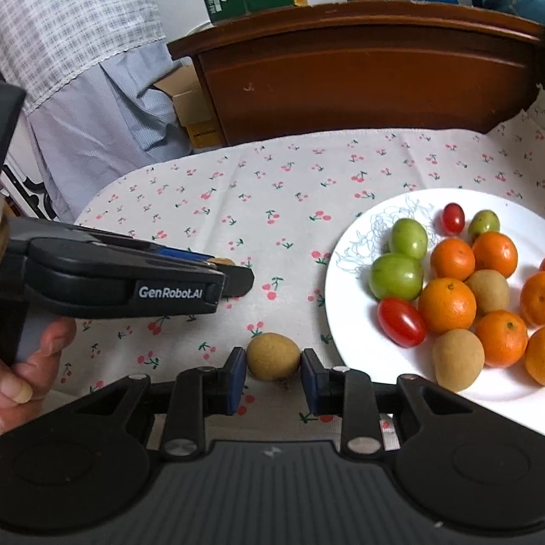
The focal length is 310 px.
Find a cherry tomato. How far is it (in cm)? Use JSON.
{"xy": [400, 318], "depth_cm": 15.2}
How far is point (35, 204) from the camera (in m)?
0.654
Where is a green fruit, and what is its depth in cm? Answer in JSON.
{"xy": [395, 275], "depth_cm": 16.1}
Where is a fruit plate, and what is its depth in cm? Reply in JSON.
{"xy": [509, 392], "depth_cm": 12.1}
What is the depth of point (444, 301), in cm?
14.2
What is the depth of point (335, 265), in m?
0.194
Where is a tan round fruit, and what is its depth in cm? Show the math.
Pixel: (274, 354)
Edges: (273, 333), (273, 380)
Size in the image = 380 - 333 = 47 px
Physical size ≈ 2.1 cm
Depth = focal length * physical size / size in the image = 310 * 2.1 / 47 = 13.9 cm
